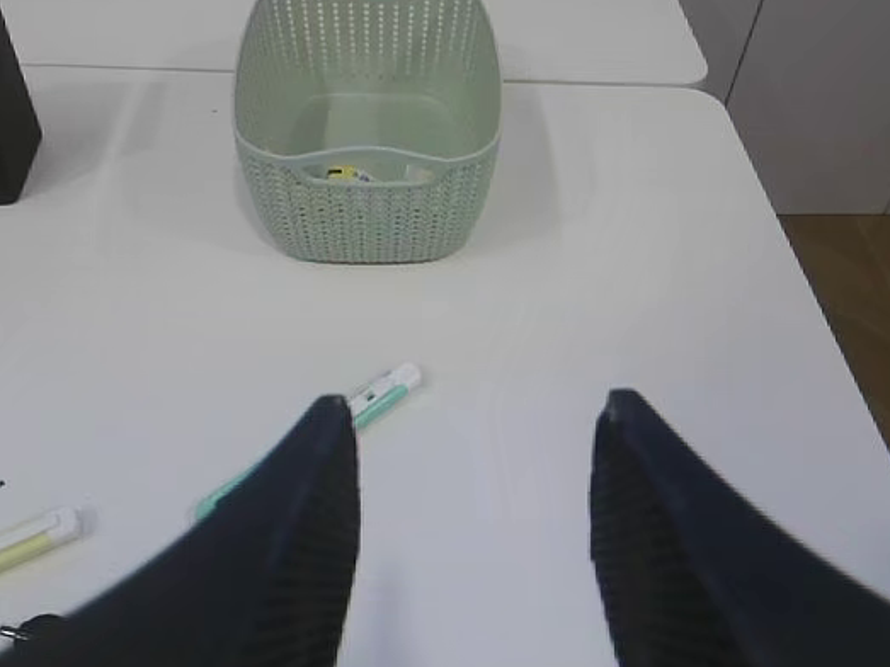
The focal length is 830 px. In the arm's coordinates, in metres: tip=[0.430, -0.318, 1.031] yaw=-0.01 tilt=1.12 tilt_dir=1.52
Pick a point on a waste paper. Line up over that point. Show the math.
Waste paper: pixel (348, 174)
Spot straight below the gripper: below the picture
Gap right in the picture: about -0.043 m
Gap up in the picture: about 0.251 m
Picture right, in the arm's axes = (cos(yaw), sin(yaw)) = (cos(-0.01), sin(-0.01)) = (1.000, -0.010)
Picture up, in the arm's axes = (-sin(yaw), cos(yaw)) = (0.010, 1.000)
Move = gap right * picture right + gap up * picture up = -0.043 * (1.000, -0.010) + 0.251 * (0.010, 1.000) = (-0.040, 0.251) m
Target = tip + move = (0.430, -0.318) + (-0.040, 0.251) = (0.390, -0.067) m
Distance to move = sqrt((-0.040)^2 + 0.251^2) = 0.254 m
Lined up before the move (within 0.02 m)? 0.254 >= 0.02, so no
